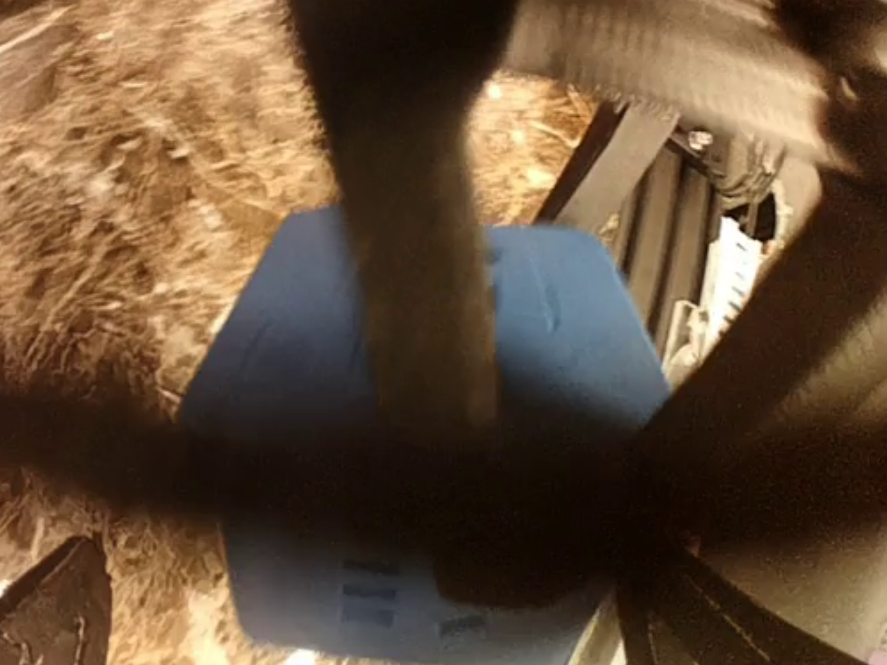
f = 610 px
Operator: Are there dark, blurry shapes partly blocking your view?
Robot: Yes, dark, blurry shapes cross in front of much of the view.
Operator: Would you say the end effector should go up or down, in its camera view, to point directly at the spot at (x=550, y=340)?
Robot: Up
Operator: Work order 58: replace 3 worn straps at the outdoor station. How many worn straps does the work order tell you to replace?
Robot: The work order says to replace 3 worn straps.
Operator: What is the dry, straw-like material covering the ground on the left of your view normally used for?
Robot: Mulch or animal bedding
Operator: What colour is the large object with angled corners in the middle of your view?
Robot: Blue
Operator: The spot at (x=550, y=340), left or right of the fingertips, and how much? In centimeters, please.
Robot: Right by 2.6cm
